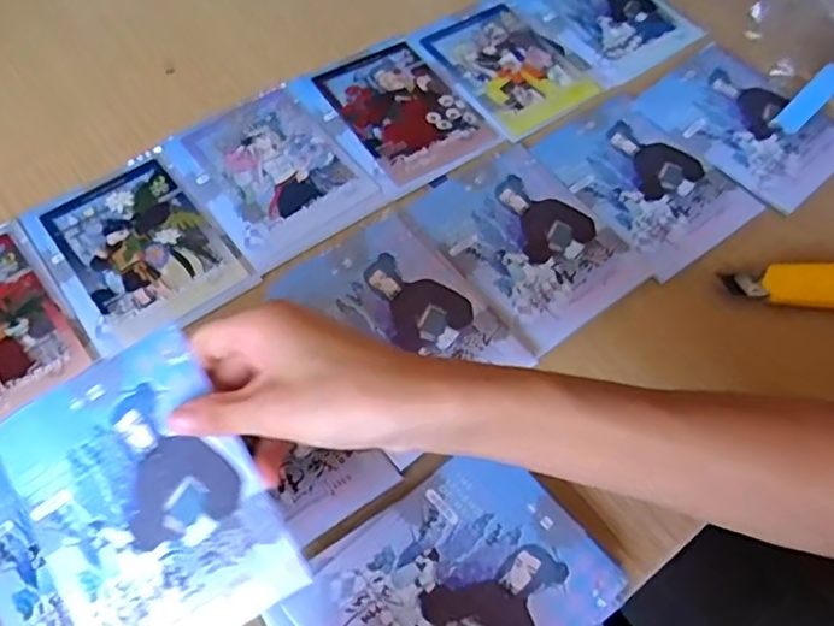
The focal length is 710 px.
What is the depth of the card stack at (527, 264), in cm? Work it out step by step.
Edge pixels: (459, 171), (596, 316)
Real span ≈ 13.7 cm
Span in pixels = √((596 - 459)² + (316 - 171)²) = 199 px
Depth = focal length × real span / span in pixels = 710 × 13.7 / 199 = 48.9 cm
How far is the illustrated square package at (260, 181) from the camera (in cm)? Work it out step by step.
Edge pixels: (219, 116), (326, 239)
Real span ≈ 11.9 cm
Span in pixels = √((326 - 219)² + (239 - 116)²) = 163 px
Depth = focal length × real span / span in pixels = 710 × 11.9 / 163 = 51.8 cm
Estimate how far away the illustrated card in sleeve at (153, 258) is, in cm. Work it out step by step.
Edge pixels: (67, 304), (210, 217)
Real span ≈ 11.2 cm
Span in pixels = √((210 - 67)² + (304 - 217)²) = 167 px
Depth = focal length × real span / span in pixels = 710 × 11.2 / 167 = 47.6 cm
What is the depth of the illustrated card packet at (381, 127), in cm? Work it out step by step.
Edge pixels: (288, 84), (500, 136)
Real span ≈ 16.8 cm
Span in pixels = √((500 - 288)² + (136 - 84)²) = 218 px
Depth = focal length × real span / span in pixels = 710 × 16.8 / 218 = 54.7 cm
